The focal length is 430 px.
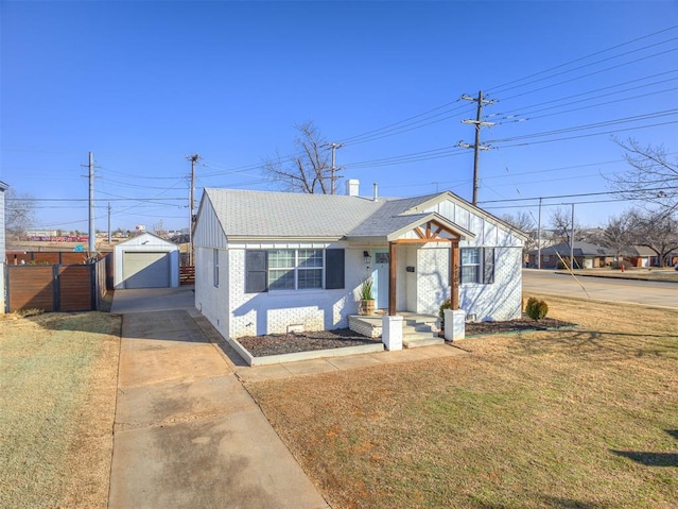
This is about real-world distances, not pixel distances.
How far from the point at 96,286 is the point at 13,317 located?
108 inches

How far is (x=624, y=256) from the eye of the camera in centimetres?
6427

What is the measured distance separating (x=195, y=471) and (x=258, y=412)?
5.91ft

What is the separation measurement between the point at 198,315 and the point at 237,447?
1078 cm

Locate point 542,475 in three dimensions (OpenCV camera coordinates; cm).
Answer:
(238, 258, 505)

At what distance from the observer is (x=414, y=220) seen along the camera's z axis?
11.4 metres

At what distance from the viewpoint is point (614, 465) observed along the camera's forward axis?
5301mm

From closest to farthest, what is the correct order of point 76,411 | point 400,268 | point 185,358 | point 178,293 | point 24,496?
point 24,496, point 76,411, point 185,358, point 400,268, point 178,293

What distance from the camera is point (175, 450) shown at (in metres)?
5.74

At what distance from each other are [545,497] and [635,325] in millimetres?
12674

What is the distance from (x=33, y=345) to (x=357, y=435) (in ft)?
29.8

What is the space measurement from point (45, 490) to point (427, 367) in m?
7.06

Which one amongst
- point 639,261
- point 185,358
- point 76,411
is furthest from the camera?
point 639,261

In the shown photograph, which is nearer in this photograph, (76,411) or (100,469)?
(100,469)

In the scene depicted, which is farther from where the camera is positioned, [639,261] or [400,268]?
[639,261]

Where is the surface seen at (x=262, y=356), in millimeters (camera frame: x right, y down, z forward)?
(-1721, 2294, 9736)

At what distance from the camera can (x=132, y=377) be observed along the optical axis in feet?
28.7

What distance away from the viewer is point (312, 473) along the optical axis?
202 inches

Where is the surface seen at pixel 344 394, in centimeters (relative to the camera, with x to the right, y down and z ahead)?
(9, 250, 772)

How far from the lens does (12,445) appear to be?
5520 millimetres

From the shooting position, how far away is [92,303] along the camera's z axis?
1659 centimetres

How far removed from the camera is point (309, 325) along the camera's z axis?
40.1ft

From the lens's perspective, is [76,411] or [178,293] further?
[178,293]
